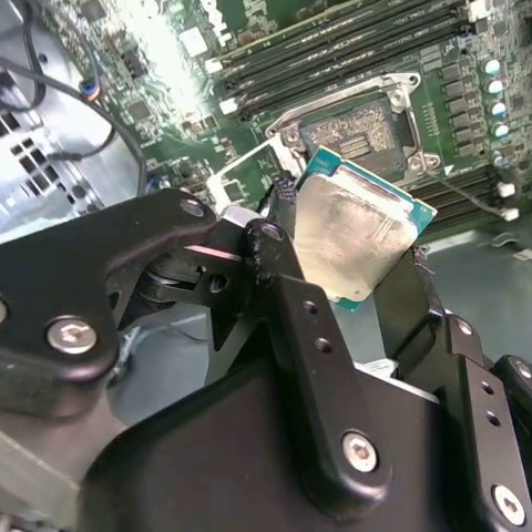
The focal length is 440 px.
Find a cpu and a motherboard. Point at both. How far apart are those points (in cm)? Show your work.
Cpu: pixel (353, 238), depth ≈ 14.7 cm
Motherboard: pixel (183, 67), depth ≈ 26.6 cm
Offset across the image ≈ 14.5 cm
Depth offset = 26.6 - 14.7 = 11.9 cm
Distance = sqrt(offset across the image^2 + depth offset^2) = sqrt(14.5^2 + 11.9^2) = 18.8 cm
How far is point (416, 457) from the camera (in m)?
0.076
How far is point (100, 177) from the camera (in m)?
0.324
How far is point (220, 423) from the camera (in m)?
0.063
